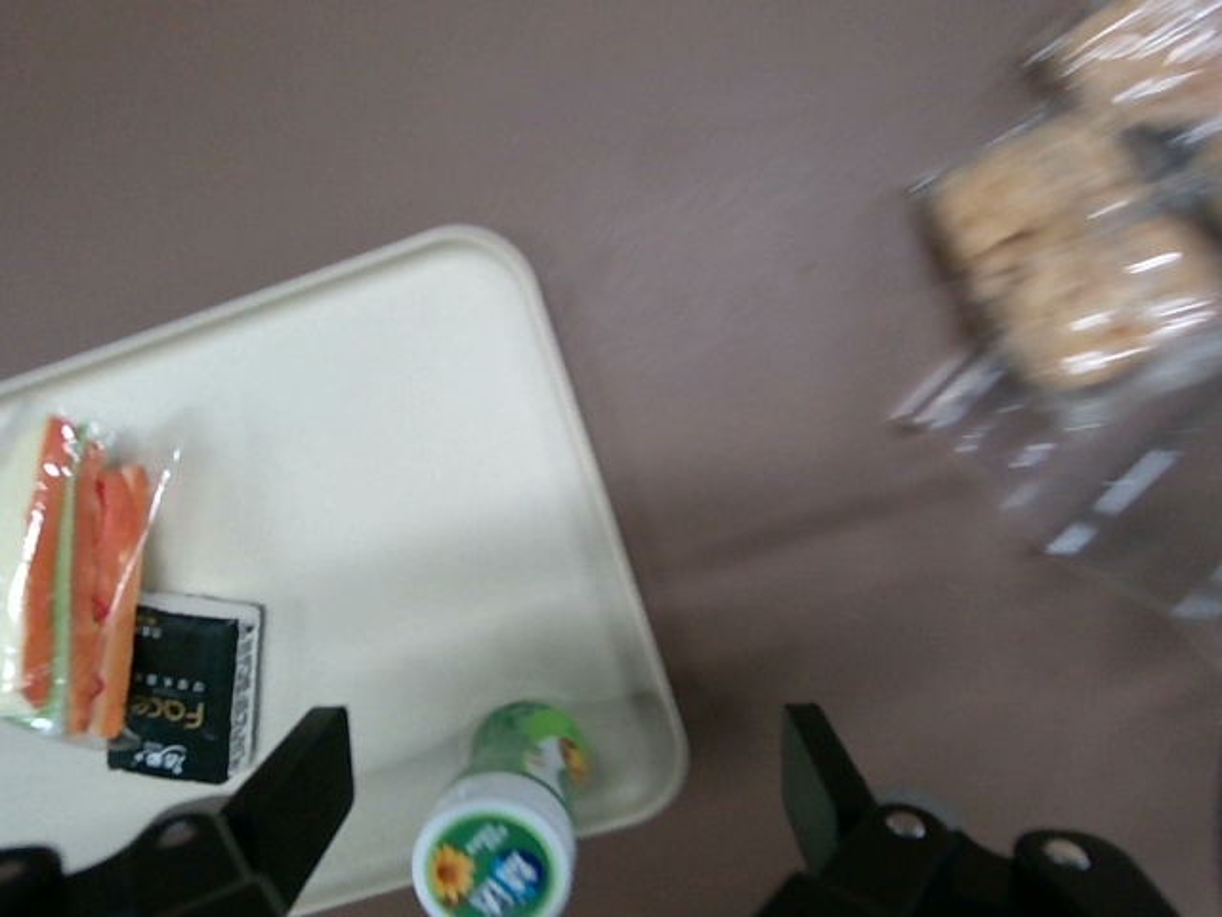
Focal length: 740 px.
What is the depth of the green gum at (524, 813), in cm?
25.8
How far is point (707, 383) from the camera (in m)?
0.315
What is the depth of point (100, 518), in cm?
29.6
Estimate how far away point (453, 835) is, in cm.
24.1
